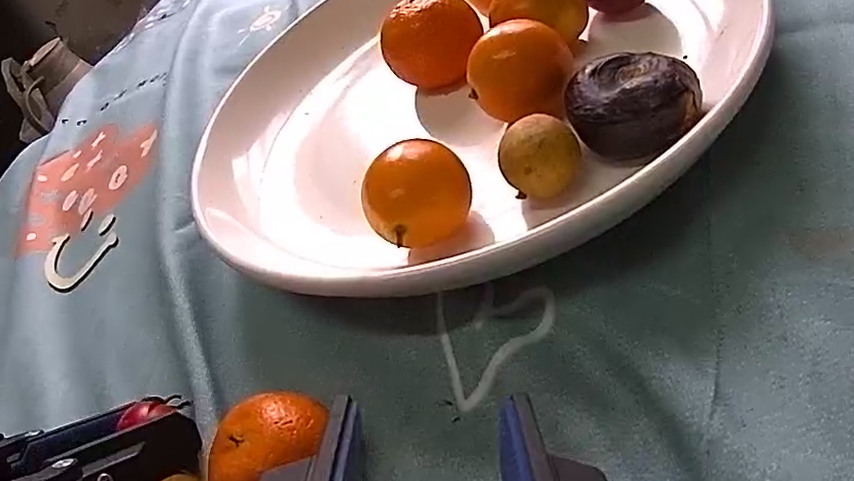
Operator: If every pixel's y is replaced by the image height minus y, which side of the small yellow fruit seen at (x=538, y=157) does the large orange seen at (x=270, y=431) land on, right or left?
Robot: Left
Operator: Measured horizontally, which side edge of the photo is a longer distance from the large orange seen at (x=270, y=431): right or left?
Robot: Right
Operator: With pixel x increasing to the right, is the white plate seen at (x=287, y=147)'s x-coordinate minus the image centre's x positive or negative?
Robot: Negative
